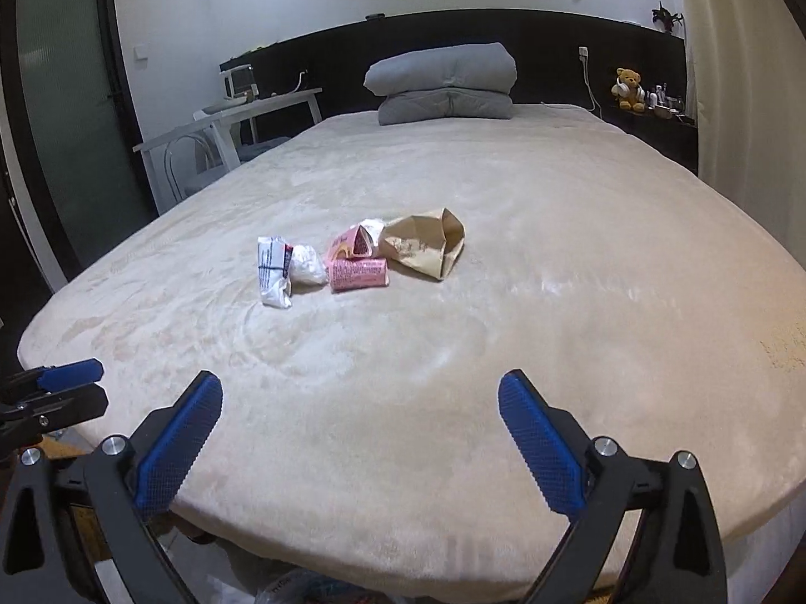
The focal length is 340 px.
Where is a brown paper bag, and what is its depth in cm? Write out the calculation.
Position in the image: (427, 241)
Opposite edges: (390, 221), (460, 252)
Size in pixels = sqrt((460 - 390)^2 + (252 - 221)^2) = 77 px
Physical size: about 8.8 cm
Depth = focal length * physical size / size in pixels = 340 * 8.8 / 77 = 38.9 cm
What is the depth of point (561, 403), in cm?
20.4
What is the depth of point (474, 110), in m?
1.287
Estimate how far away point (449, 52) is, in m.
1.236
